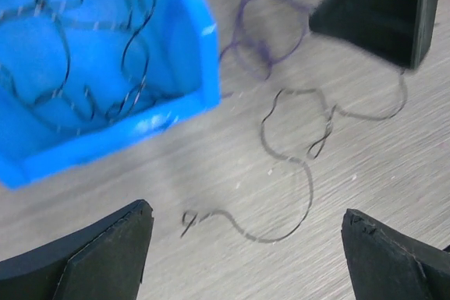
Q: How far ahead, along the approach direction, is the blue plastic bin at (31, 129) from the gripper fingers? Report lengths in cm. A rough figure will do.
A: About 11 centimetres
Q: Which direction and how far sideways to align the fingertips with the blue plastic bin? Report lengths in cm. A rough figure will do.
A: 17 centimetres to the left
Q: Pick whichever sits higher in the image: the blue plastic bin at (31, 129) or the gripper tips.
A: The blue plastic bin at (31, 129)
